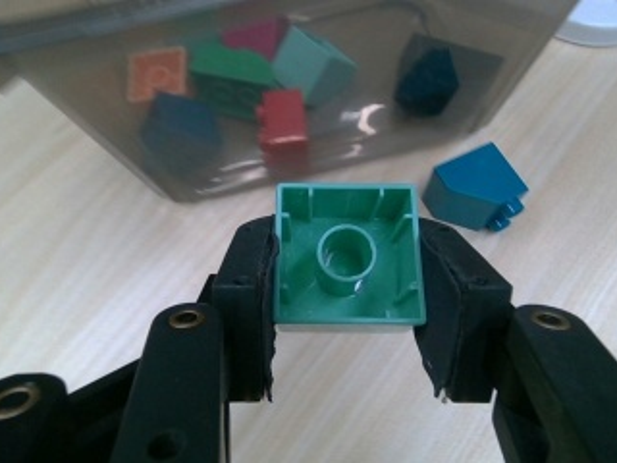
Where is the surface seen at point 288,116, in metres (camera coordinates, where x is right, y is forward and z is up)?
(-0.008, 0.173, 0.048)

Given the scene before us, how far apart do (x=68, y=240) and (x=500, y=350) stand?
0.730 feet

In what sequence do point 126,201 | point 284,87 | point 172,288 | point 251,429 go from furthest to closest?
point 126,201, point 172,288, point 251,429, point 284,87

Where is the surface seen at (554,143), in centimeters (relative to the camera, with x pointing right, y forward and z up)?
(13.4, 22.7, 4.8)

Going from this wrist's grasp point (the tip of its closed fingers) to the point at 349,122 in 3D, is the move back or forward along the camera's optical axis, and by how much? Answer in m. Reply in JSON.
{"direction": "forward", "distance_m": 0.075}

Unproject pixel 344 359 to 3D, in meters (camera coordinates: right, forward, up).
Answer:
(0.016, 0.191, -0.059)

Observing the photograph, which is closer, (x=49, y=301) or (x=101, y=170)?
(x=49, y=301)

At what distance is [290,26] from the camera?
0.127 meters

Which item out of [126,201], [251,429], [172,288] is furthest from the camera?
[126,201]

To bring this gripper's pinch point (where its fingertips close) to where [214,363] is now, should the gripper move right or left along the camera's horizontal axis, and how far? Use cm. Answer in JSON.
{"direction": "left", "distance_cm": 2.3}

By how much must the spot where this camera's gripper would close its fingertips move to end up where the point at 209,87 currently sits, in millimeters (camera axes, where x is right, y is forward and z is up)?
(-44, 32, 57)

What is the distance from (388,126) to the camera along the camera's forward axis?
19.9 cm

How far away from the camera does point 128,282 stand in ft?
0.695

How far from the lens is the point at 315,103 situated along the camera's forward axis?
16.8cm

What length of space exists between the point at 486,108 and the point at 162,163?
157 millimetres

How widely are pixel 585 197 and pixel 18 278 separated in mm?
298

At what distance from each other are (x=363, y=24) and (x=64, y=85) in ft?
0.309

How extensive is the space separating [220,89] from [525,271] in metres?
0.161

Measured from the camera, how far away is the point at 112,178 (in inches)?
9.40

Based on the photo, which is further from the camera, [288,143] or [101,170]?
[101,170]

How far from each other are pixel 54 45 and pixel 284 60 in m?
0.068

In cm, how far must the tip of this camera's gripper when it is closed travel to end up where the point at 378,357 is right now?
9.6

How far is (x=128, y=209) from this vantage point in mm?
229

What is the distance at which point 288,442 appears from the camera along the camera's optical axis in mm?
179

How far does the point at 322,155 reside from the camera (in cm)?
21.0

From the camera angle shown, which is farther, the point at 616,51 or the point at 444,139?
the point at 616,51

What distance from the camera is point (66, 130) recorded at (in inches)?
10.01
